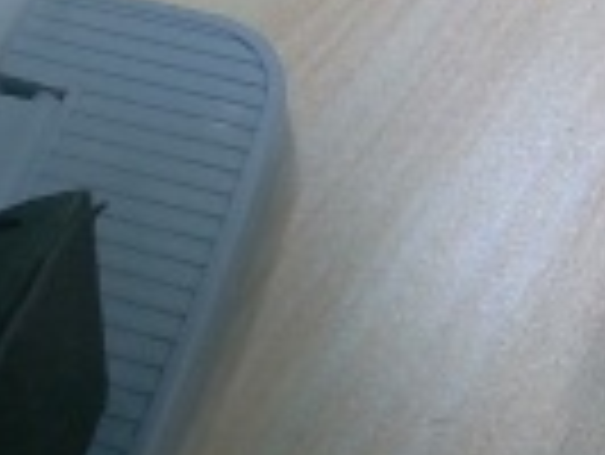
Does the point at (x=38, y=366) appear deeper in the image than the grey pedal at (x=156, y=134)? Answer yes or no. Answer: No.
